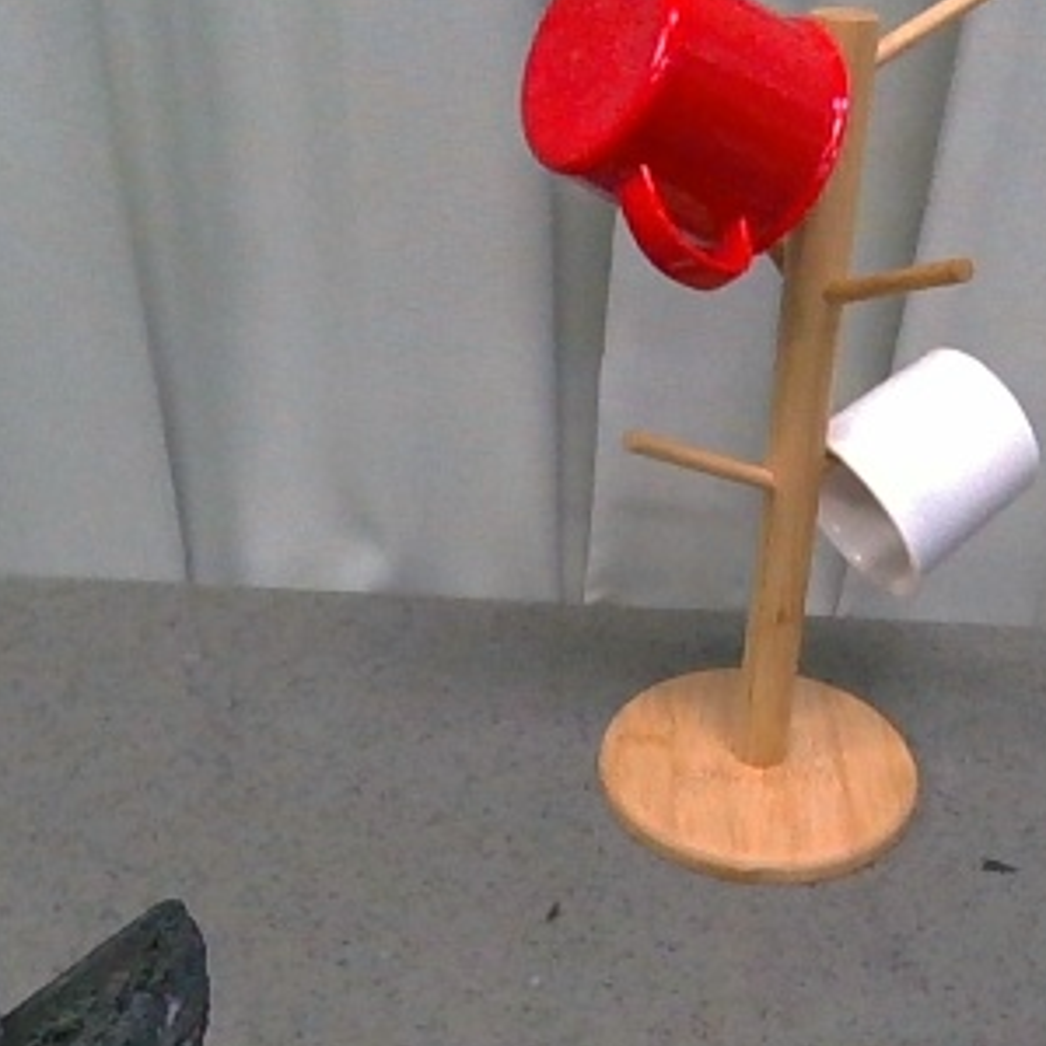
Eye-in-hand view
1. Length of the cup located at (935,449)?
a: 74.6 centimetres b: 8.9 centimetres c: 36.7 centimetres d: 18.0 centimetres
b
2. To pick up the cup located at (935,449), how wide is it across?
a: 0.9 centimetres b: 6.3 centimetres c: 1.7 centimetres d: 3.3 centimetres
b
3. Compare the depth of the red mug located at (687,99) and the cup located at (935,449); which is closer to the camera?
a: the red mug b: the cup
a
